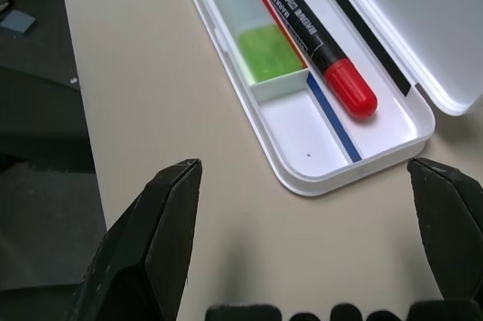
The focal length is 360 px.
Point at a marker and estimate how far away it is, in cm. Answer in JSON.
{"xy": [347, 83], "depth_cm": 18.8}
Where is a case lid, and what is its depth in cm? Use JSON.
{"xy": [460, 5], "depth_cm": 15.9}
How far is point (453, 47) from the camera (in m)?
0.169
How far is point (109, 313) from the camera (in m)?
0.068
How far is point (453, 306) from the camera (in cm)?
6.2
